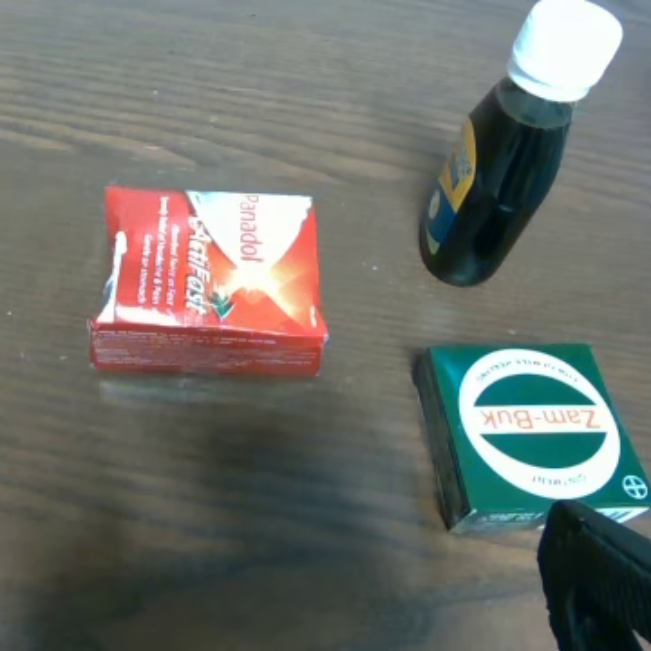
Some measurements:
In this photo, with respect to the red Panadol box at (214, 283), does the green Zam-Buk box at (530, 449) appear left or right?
Right.
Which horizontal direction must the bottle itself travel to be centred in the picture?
Left.
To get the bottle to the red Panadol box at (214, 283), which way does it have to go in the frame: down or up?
Down.
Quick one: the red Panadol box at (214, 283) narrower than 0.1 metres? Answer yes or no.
Yes.
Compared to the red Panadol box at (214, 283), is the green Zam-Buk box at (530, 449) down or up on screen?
Down.
